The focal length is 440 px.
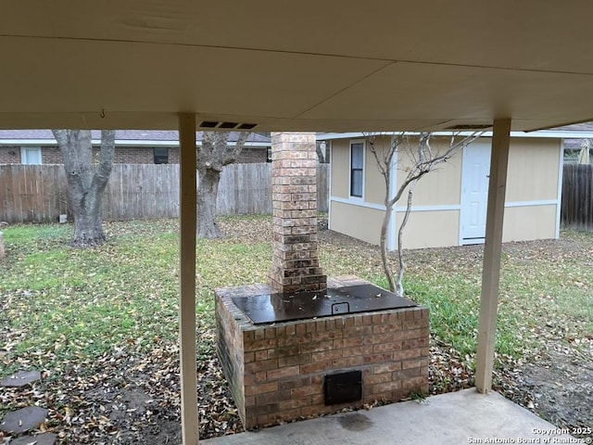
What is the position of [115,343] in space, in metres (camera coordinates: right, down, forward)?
(-1.92, 1.28, 4.68)

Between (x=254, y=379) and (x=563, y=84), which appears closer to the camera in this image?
(x=563, y=84)

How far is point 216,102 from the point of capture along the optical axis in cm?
228

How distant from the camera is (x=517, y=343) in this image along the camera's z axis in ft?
15.3

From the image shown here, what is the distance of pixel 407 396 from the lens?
3.47 meters

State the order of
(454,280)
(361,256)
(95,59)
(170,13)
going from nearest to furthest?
(170,13) → (95,59) → (454,280) → (361,256)

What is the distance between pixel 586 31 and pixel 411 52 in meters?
0.48

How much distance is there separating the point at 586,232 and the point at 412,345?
10.5 m

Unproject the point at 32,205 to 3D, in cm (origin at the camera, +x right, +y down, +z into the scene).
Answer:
(-736, -48, 1231)

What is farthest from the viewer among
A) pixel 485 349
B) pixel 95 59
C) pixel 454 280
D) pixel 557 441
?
pixel 454 280

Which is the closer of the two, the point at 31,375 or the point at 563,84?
the point at 563,84

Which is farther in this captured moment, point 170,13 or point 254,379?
point 254,379

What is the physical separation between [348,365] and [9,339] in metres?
3.76

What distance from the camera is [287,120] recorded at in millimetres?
2891

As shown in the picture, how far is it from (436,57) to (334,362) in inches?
93.2

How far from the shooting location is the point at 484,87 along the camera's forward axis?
2037 millimetres

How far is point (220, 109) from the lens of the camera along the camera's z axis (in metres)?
2.50

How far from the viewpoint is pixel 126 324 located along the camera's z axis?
5.14 m

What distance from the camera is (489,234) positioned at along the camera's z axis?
11.3 ft

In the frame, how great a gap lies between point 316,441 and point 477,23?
8.70 feet

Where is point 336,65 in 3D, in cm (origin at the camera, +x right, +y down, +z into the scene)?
(14, -56, 158)

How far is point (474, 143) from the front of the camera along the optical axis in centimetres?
946

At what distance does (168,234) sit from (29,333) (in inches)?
225
